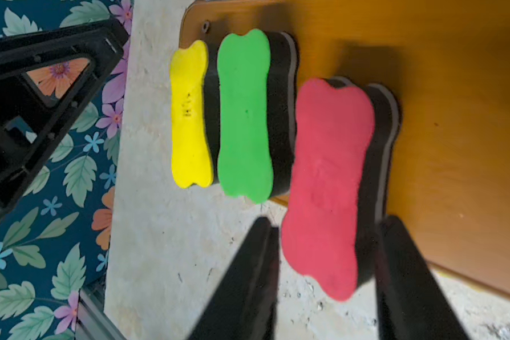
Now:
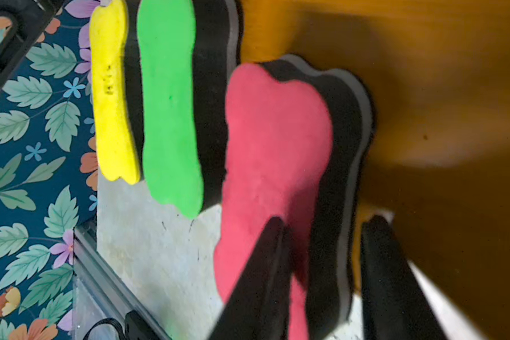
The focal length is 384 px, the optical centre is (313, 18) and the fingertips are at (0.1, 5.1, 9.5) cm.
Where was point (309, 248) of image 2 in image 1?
[357, 203]
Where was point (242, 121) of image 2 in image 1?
[309, 118]
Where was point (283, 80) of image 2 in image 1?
[340, 87]
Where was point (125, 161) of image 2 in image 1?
[200, 169]
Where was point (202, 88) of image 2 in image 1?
[273, 102]
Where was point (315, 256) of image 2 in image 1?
[361, 209]
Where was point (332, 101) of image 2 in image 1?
[374, 100]
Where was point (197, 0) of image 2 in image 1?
[271, 38]
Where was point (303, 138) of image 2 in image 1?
[355, 124]
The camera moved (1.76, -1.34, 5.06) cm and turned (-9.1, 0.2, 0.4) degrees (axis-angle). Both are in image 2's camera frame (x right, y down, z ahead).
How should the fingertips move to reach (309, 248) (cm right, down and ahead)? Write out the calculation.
Match in image 1: (357, 203)
Lens distortion: small
Without the rotation = (357, 203) rotated by (9.1, -0.2, -0.4) degrees = (354, 132)
Shift in y = 132 − 248 = -116 px
Pixels from centre = 132 − 18 = 114 px
Depth = (focal length × move down − pixels from centre × move ahead) / shift = (384 × (-1.34) − 114 × 5.06) / (-116) = (-514.56 − 576.84) / (-116) = -1091.4 / (-116) = 9.4 cm
Right of the camera ≈ -0.1 cm
Down from the camera ≈ 5.3 cm
From the fingertips = (right, down, depth) − fingertips = (-0.1, 5.3, 9.4) − (0.1, 5.1, 9.5) = (-0.2, 0.2, -0.1) cm
Would closing now pinch that exact spot? yes
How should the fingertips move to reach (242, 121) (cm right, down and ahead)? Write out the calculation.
Match in image 1: (309, 118)
Lens distortion: small
Without the rotation = (309, 118) rotated by (9.1, -0.2, -0.4) degrees = (308, 55)
Shift in x = 308 − 242 = 66 px
Pixels from centre = 308 − 313 = -5 px
Depth = (focal length × move right − pixels from centre × move ahead) / shift = (384 × 1.76 − (-5) × 5.06) / 66 = (675.84 − (-25.3)) / 66 = 701.14 / 66 = 10.6 cm
Right of the camera = (x − centre x) × depth / focal length = (242 − 313) × 10.6 / 384 = -2.0 cm
Down from the camera = (y − centre y) × depth / focal length = (121 − 18) × 10.6 / 384 = 2.8 cm
From the fingertips = (right, down, depth) − fingertips = (-2.0, 2.8, 10.6) − (0.1, 5.1, 9.5) = (-2.1, -2.3, 1.1) cm
Would closing now pinch that exact spot? no
